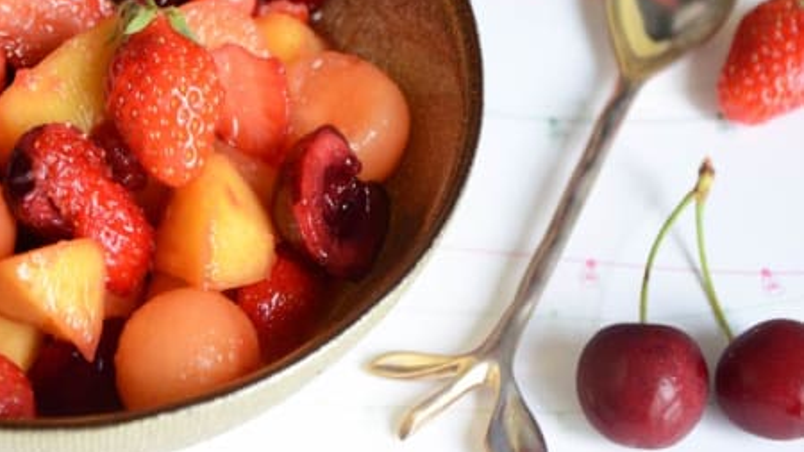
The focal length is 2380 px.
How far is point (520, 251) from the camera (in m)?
0.44
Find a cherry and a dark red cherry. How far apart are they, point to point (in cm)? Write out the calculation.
Cherry: pixel (647, 367), depth ≈ 41.0 cm
Dark red cherry: pixel (331, 206), depth ≈ 40.9 cm
Gap across the image ≈ 6.1 cm
Depth gap = 41.0 - 40.9 = 0.1 cm
Straight-line distance = √(gap across the image² + depth gap²) = √(6.1² + 0.1²) = 6.1 cm
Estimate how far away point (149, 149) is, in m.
0.40
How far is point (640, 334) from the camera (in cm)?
41.6
